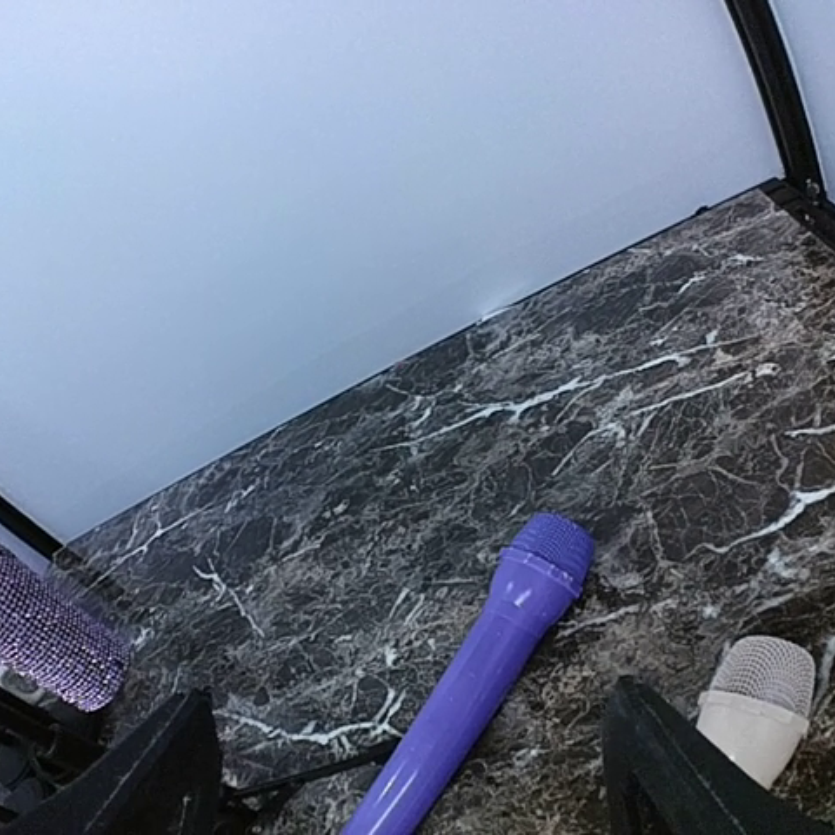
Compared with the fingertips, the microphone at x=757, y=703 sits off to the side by 0.13 metres right.
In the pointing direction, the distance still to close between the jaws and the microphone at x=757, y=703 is 0.06 metres.
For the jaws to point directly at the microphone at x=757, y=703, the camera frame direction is down.
